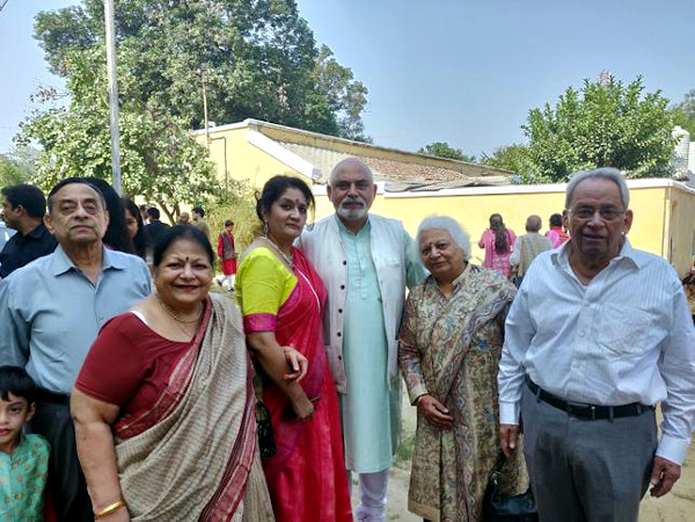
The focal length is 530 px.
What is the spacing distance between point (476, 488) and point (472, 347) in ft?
2.01

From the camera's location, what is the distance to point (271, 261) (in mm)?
2172

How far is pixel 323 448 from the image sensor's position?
7.36 ft

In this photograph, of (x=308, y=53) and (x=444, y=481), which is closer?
(x=444, y=481)

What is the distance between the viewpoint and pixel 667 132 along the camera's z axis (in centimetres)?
1462

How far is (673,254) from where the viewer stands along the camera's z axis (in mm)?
11016

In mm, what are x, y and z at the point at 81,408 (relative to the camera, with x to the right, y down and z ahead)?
(-819, 455, 1642)

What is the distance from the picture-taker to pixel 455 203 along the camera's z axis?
12.6m

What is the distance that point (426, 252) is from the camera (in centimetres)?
245

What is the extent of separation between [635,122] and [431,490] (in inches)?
582

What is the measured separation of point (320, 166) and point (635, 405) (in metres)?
16.2

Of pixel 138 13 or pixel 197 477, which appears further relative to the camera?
pixel 138 13

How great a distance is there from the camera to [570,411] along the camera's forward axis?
6.44 ft

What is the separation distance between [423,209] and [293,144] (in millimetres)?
7221

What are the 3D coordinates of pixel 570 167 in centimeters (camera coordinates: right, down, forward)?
(637, -266, 1522)

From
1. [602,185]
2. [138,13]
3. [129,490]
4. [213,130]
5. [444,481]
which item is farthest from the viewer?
[138,13]

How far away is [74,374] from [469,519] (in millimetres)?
1745

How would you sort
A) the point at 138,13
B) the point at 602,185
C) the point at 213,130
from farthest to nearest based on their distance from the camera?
the point at 138,13
the point at 213,130
the point at 602,185

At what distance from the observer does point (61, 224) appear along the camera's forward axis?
2.14 meters

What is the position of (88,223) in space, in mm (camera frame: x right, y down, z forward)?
(-1044, -152, 2148)

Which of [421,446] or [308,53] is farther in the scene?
[308,53]

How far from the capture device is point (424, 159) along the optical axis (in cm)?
2403

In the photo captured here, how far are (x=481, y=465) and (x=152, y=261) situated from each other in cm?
163
